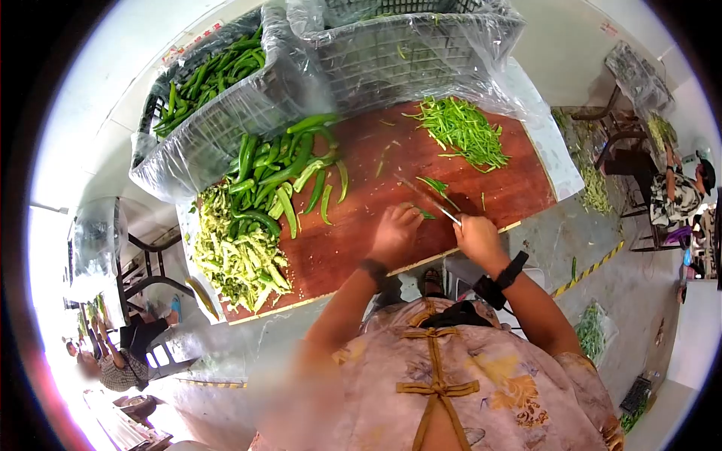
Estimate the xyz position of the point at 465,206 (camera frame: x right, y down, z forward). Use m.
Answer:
(0.196, -0.075, 0.514)

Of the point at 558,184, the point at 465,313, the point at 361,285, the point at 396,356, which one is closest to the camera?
the point at 396,356

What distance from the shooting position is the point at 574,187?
514 millimetres

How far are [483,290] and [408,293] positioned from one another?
0.834m

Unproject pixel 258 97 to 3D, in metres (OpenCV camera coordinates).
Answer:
(-0.226, -0.261, 0.322)

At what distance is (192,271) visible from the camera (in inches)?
20.26

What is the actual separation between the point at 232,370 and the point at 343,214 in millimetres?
1458

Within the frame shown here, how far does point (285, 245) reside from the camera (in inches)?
20.17

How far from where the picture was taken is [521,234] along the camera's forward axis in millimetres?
1204

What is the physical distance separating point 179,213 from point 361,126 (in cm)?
62.3

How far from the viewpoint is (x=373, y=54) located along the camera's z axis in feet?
1.139

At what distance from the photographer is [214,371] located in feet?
3.615

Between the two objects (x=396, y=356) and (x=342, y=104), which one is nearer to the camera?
(x=396, y=356)

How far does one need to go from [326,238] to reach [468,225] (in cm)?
30.9

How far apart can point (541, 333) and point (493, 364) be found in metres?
0.142

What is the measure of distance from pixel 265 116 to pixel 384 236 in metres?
0.362

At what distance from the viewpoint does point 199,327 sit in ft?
3.760

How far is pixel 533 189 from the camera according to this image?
0.524m

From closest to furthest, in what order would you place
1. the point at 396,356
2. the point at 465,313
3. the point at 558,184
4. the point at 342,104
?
the point at 396,356 < the point at 465,313 < the point at 342,104 < the point at 558,184

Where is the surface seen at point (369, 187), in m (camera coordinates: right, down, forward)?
(-0.029, -0.119, 0.525)

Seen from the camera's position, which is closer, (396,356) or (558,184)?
(396,356)

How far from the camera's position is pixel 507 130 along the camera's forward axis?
0.536 metres

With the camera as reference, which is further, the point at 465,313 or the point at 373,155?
the point at 373,155
